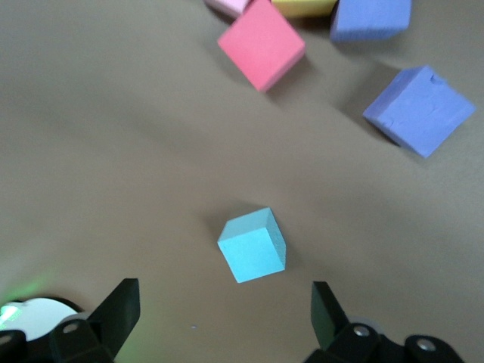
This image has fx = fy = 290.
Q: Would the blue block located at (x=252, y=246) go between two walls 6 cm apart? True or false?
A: False.
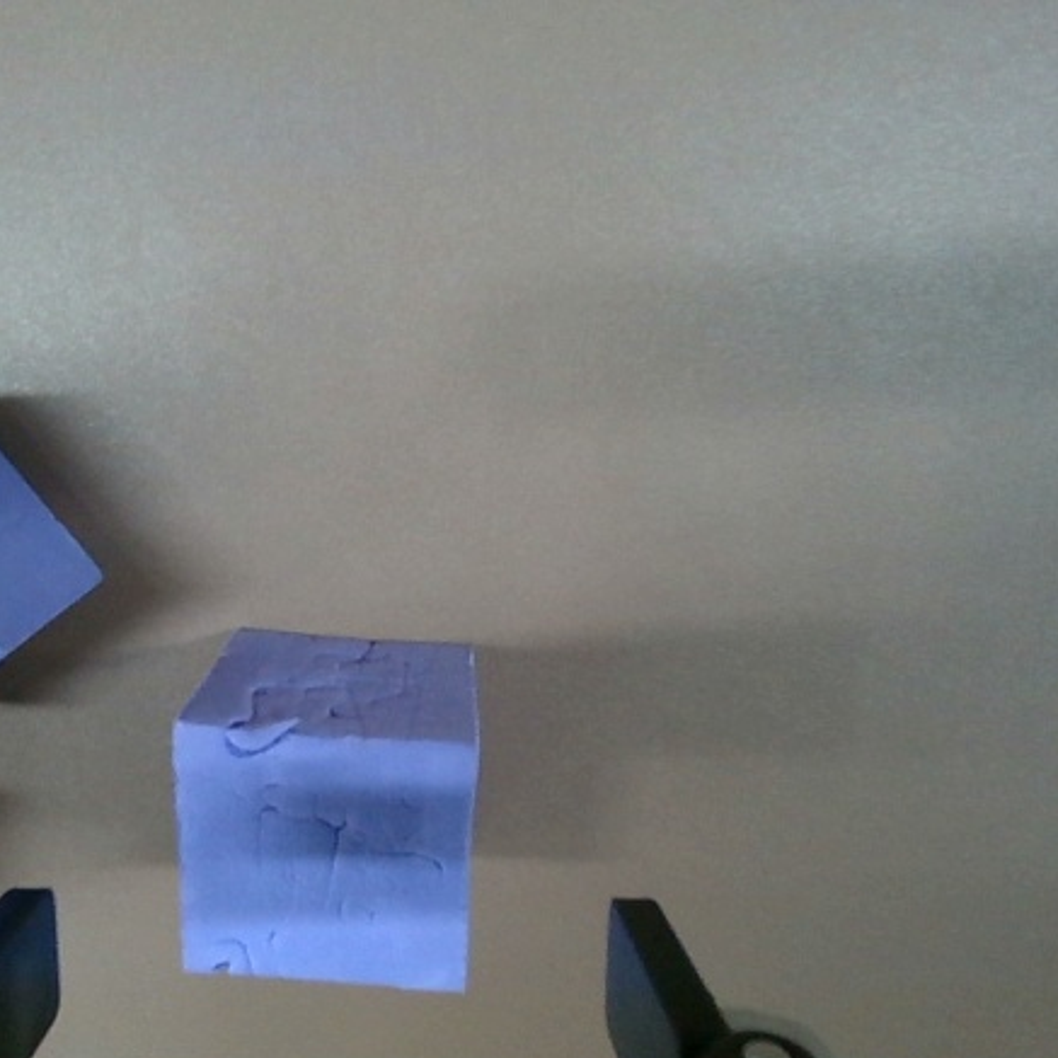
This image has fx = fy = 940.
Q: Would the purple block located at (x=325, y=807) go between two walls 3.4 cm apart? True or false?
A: False.
